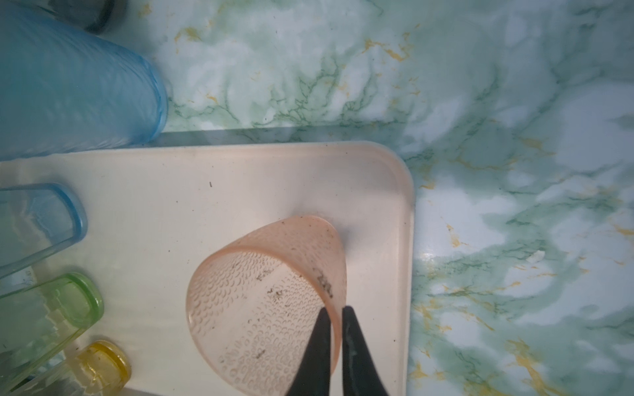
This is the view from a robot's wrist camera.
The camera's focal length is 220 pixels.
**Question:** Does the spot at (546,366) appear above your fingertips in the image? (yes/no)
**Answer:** no

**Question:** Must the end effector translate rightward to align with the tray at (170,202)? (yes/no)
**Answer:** no

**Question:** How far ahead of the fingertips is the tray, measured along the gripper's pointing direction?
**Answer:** 0.106 metres

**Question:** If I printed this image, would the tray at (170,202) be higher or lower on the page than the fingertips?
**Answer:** higher

